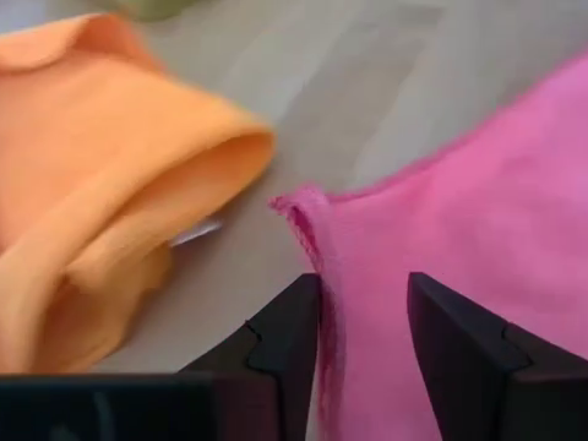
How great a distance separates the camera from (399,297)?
134 mm

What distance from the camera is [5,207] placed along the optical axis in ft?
0.467

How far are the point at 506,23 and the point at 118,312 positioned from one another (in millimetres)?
234

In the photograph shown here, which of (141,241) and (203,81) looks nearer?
(141,241)

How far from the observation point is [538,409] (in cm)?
4.9

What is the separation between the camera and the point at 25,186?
0.147 m

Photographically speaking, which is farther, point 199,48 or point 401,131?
point 199,48

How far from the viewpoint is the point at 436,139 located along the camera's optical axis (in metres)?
0.171

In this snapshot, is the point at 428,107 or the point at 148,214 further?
the point at 428,107

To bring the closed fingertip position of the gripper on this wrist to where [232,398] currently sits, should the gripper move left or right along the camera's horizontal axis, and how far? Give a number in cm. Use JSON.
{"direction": "left", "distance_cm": 2.6}

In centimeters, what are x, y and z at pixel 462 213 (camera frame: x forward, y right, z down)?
(14.4, 6.3, -0.3)

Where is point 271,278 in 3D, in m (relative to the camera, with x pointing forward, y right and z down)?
(0.150, -0.008, 0.022)

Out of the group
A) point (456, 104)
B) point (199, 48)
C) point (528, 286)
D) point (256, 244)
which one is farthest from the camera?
point (199, 48)

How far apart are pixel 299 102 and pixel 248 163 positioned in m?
0.051

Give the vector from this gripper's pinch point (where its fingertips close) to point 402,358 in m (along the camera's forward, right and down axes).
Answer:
(0.016, 0.015, 0.024)

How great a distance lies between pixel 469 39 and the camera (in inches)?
8.04

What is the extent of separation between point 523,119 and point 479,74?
4.1cm

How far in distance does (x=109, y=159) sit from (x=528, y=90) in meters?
0.184

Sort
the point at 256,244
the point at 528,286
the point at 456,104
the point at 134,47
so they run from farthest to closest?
1. the point at 134,47
2. the point at 456,104
3. the point at 256,244
4. the point at 528,286

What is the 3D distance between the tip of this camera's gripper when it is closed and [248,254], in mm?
62

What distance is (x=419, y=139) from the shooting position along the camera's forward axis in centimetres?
17.3

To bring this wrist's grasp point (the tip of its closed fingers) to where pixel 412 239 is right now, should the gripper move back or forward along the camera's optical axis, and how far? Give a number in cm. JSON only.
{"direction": "forward", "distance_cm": 3.6}

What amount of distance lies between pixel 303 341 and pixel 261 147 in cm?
10.8

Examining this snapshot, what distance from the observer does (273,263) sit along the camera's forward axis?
153 mm

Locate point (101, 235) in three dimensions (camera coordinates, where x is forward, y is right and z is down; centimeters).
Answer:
(12.9, -6.0, 0.5)

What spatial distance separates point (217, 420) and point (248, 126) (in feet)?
0.430

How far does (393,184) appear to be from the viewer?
0.156 metres
